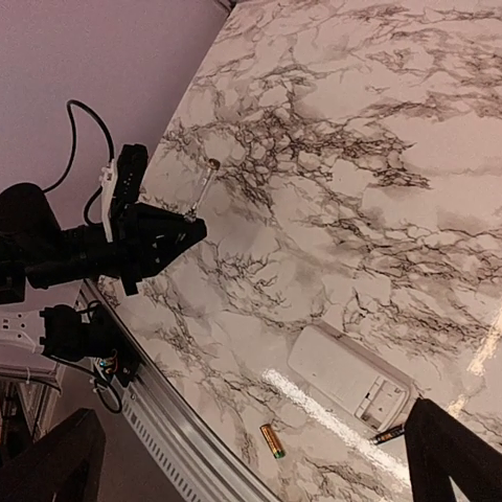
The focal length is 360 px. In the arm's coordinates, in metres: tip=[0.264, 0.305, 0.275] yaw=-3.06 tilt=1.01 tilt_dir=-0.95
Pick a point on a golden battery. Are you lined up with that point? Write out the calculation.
Golden battery: pixel (271, 438)
Where the gripper would land if lowered vertically: (433, 380)
Gap right in the image ≈ -0.183 m
Gap up in the image ≈ -0.058 m
Image right, in the arm's axes = (cos(yaw), sin(yaw)) = (cos(-3.06), sin(-3.06)) = (-0.997, -0.082)
Image up, in the arm's axes = (-sin(yaw), cos(yaw)) = (0.082, -0.997)
Move = gap right × image right + gap up × image up = -0.183 × (-0.997, -0.082) + (-0.058) × (0.082, -0.997) = (0.178, 0.073) m
Goal = tip + move = (0.264, 0.305) + (0.178, 0.073) = (0.442, 0.378) m
Length of the move = √(0.178² + 0.073²) = 0.192 m
Lined up (within 0.02 m)? 0.192 ≥ 0.02, so no
